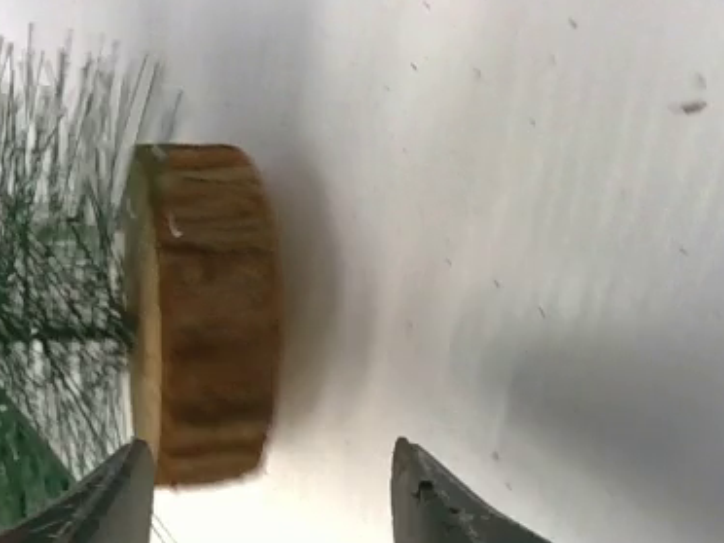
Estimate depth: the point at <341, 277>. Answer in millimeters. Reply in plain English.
The distance between the lens and the point at <341, 277> is 181 millimeters.
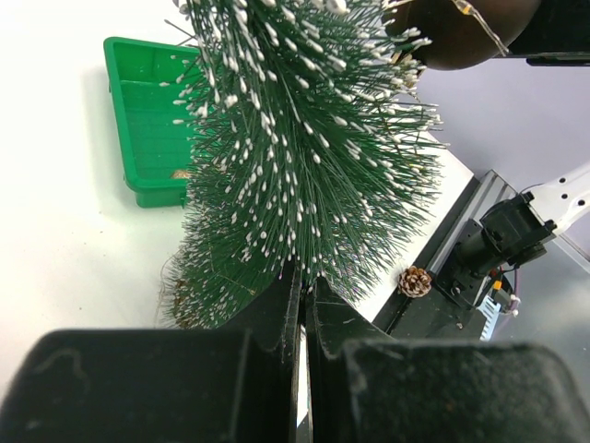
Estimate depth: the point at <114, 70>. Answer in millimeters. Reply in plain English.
The distance between the lens and the point at <114, 70> is 440 millimeters.
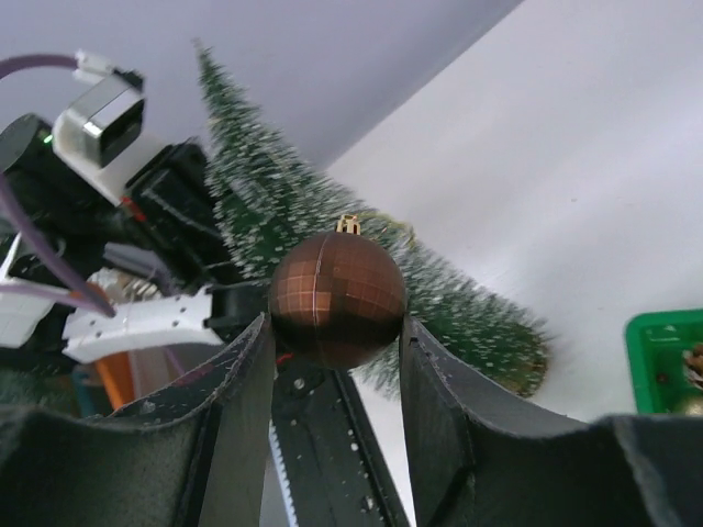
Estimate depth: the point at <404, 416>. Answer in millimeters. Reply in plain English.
The distance between the lens and the point at <404, 416> is 130 millimeters.
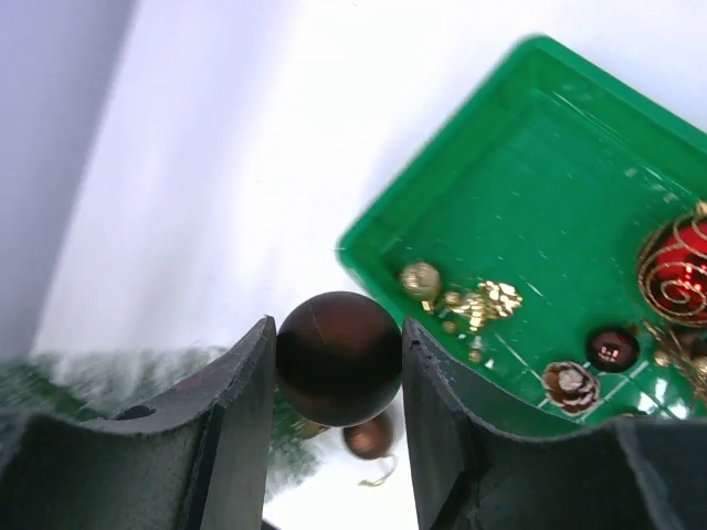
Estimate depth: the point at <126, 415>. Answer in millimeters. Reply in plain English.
The distance between the lens and the point at <126, 415> is 71 millimeters.
